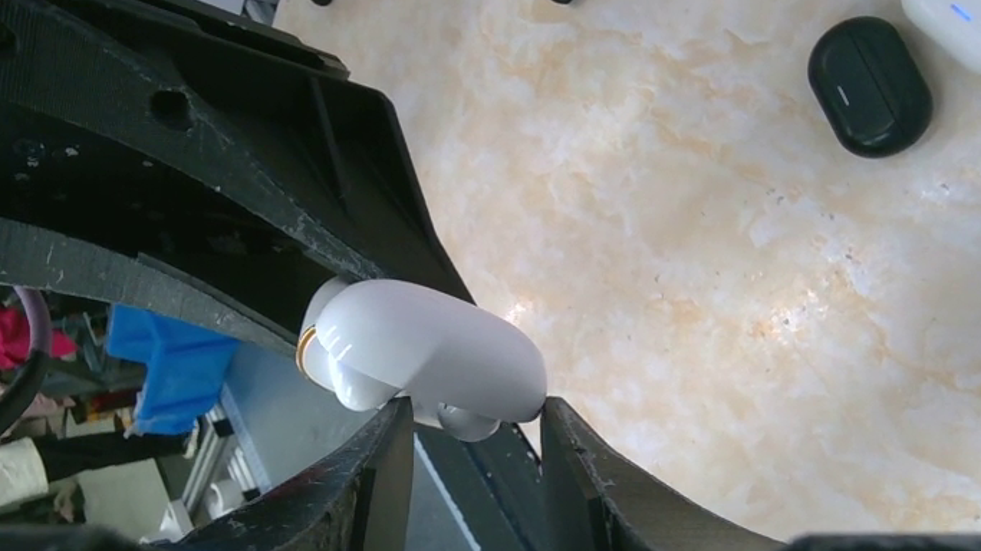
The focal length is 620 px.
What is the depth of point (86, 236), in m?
0.151
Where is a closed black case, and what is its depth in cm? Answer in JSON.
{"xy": [868, 86], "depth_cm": 28.0}
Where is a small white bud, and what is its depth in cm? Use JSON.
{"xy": [467, 422], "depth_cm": 13.3}
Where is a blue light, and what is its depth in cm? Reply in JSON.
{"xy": [961, 12], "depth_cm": 25.3}
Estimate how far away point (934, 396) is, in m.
0.300
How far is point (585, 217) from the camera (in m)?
0.429
